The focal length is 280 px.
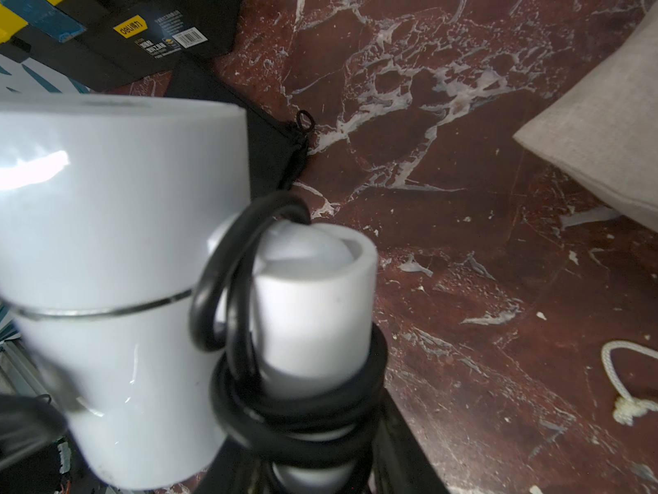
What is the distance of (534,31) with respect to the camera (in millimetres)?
211

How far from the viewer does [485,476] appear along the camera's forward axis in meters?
0.191

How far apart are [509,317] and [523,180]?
0.297 ft

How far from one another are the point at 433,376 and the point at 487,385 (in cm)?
3.5

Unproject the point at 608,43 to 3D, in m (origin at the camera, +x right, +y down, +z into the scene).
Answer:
(0.188, -0.128, 0.192)

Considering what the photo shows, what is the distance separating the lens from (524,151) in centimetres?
20.5

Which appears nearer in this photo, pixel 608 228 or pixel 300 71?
pixel 608 228

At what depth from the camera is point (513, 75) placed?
21.3 centimetres

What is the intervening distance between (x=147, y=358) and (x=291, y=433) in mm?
41

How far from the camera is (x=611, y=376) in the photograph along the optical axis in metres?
0.170

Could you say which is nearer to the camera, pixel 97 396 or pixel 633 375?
pixel 97 396

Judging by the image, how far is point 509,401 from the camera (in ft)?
0.626

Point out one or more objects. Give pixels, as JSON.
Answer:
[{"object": "black cord", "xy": [229, 273]}]

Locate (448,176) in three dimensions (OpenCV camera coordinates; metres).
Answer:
(0.095, -0.052, 0.224)

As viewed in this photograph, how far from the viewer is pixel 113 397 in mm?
72

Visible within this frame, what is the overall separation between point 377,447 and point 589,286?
193 mm

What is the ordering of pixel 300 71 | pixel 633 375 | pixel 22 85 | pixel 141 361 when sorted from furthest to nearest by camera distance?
pixel 22 85 > pixel 300 71 > pixel 633 375 > pixel 141 361

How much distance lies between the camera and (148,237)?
58mm
